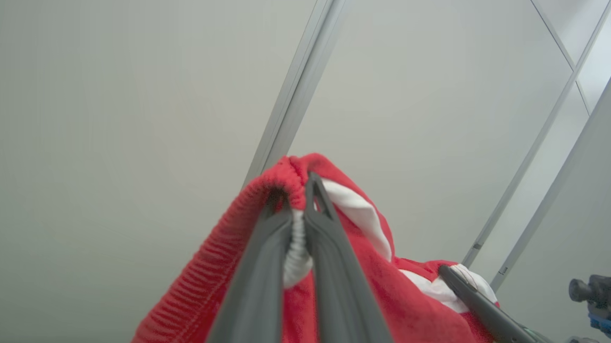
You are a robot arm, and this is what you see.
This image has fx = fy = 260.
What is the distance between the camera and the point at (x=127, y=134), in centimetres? 41 cm
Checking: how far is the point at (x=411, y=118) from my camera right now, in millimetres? 631 mm
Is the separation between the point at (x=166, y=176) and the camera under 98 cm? yes
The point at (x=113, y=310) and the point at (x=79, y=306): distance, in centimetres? 6 cm
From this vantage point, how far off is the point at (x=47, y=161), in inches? 15 in
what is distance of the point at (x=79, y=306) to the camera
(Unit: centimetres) 47 cm
